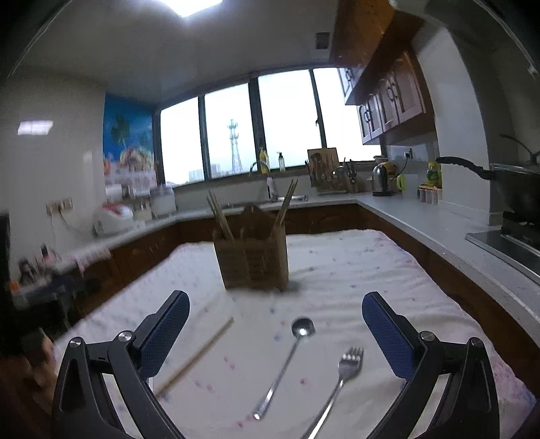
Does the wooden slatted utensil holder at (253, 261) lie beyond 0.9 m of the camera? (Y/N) N
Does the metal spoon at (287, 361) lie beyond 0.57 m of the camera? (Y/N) N
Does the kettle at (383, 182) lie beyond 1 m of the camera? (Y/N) Y
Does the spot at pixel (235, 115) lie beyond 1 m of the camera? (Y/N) Y
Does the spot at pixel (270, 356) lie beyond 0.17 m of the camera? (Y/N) Y
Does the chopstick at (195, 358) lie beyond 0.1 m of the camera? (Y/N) Y
